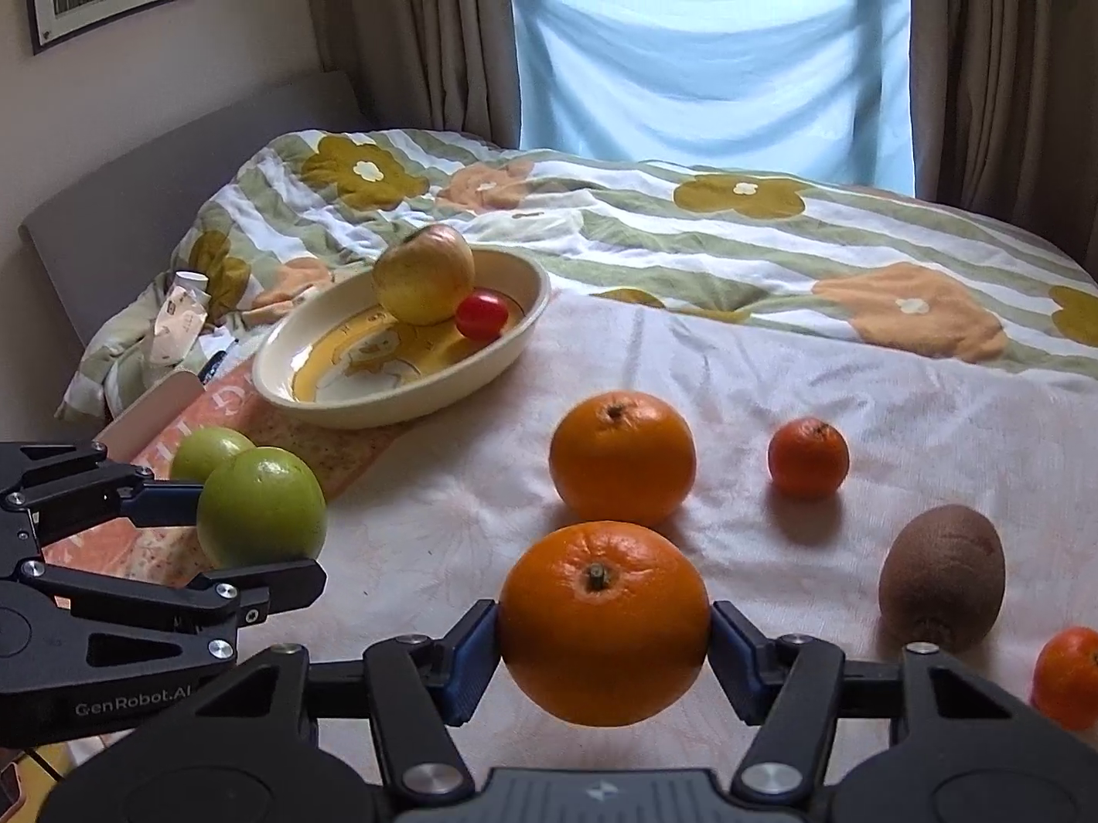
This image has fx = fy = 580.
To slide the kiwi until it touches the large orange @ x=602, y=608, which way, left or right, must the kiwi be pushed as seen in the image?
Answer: Left
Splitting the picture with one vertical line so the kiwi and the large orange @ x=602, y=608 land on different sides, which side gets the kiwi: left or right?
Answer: Right
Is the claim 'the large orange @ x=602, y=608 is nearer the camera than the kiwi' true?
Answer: Yes
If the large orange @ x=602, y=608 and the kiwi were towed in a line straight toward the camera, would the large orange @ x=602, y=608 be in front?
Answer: Yes
